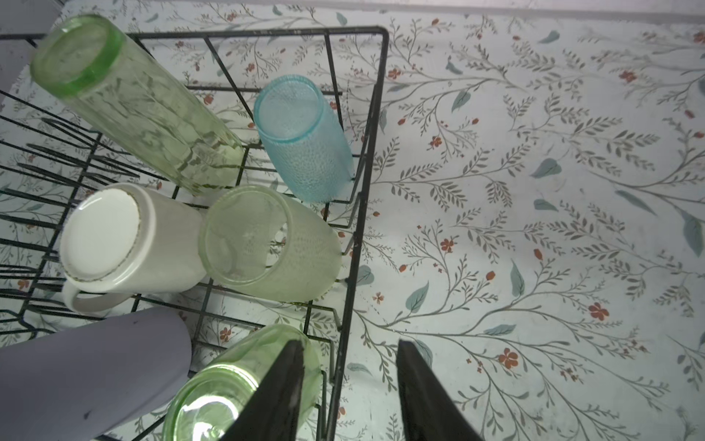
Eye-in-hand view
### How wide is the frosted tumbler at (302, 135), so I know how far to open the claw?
5.9 centimeters.

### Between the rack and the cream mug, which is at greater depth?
The rack.

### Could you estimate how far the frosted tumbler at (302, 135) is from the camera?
17.2 centimeters.

